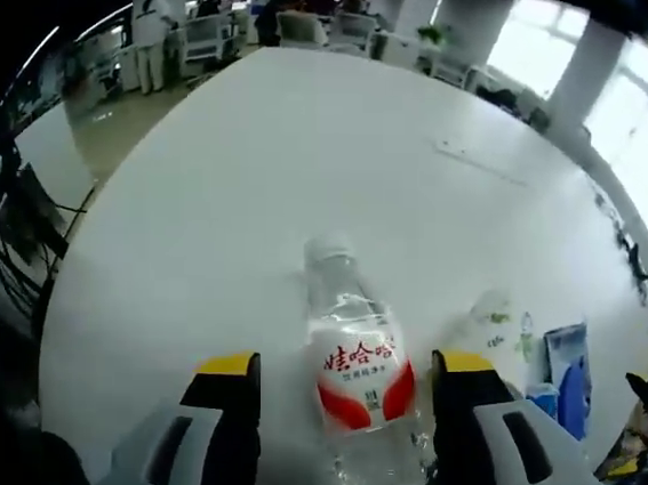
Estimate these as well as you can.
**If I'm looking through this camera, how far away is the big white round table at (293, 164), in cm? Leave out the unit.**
25.3

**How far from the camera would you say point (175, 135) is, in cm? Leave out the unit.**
27.1

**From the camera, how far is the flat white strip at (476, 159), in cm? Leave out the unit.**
34.2

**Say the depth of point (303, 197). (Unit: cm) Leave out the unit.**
22.6

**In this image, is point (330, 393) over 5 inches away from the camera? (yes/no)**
No.

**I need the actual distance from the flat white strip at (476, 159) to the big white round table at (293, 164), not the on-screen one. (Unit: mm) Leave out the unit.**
313

